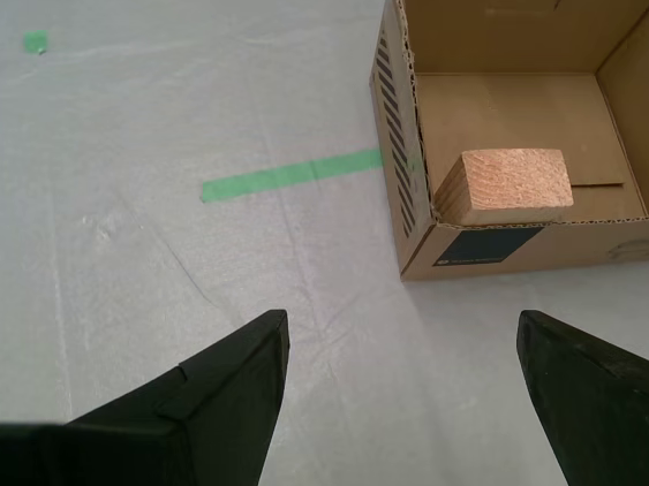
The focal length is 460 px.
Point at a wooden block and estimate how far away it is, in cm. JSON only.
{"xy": [492, 187], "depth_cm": 24.6}
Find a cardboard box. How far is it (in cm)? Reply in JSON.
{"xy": [593, 69], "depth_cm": 44.3}
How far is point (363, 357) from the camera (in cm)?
33.2
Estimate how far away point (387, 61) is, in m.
0.323
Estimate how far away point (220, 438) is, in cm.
6.8
